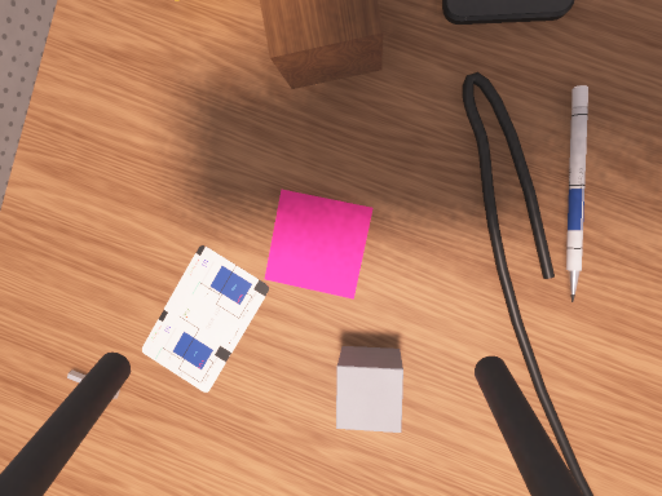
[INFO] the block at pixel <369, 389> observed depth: 24.4 cm
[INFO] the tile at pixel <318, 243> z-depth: 27.2 cm
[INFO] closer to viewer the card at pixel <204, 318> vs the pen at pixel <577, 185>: the pen
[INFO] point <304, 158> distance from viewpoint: 27.3 cm
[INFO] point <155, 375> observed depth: 29.6 cm
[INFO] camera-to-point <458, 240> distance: 26.8 cm
